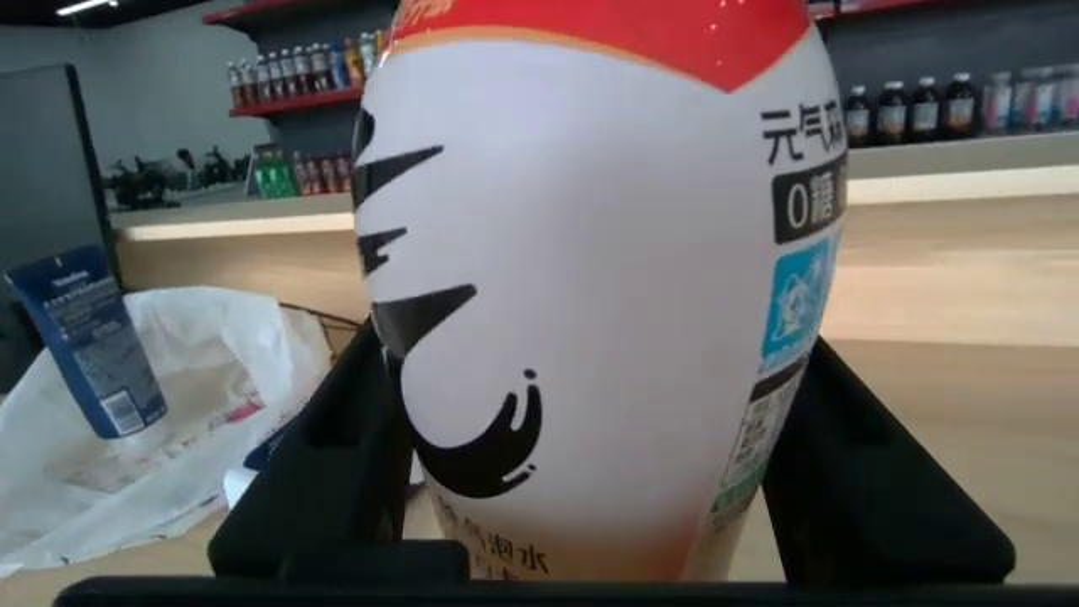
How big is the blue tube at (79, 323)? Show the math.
Real span: about 17.8 cm
Edge pixels: (52, 257), (127, 436)
Span in the image = sqrt((127 - 52)^2 + (436 - 257)^2) = 194 px
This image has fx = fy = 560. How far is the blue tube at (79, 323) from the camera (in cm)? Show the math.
Depth = focal length * real span / span in the image = 560 * 17.8 / 194 = 51.4 cm
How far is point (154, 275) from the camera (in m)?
0.95
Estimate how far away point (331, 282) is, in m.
0.82
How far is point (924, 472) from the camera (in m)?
0.07
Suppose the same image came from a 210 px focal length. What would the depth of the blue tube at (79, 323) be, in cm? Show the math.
Depth = focal length * real span / span in the image = 210 * 17.8 / 194 = 19.3 cm
